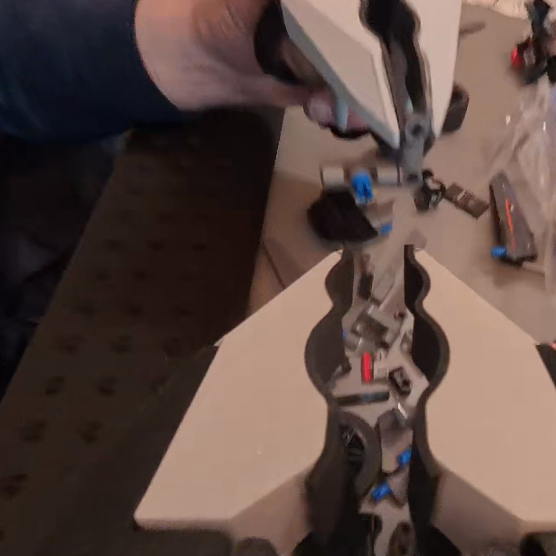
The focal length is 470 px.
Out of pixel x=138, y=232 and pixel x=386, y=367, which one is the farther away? Pixel x=138, y=232.
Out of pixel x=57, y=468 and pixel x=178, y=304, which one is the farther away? Pixel x=178, y=304.
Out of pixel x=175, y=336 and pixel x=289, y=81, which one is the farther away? Pixel x=175, y=336.
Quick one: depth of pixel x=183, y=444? 0.077 m.
